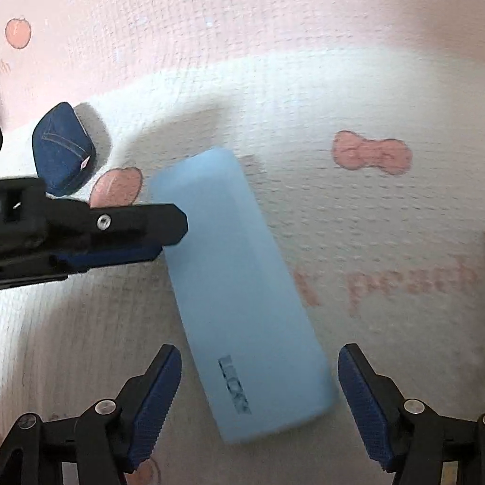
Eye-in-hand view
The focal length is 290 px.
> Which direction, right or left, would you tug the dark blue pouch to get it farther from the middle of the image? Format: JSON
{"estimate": "left"}
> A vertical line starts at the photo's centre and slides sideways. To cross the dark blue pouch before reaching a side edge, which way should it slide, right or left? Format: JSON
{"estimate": "left"}
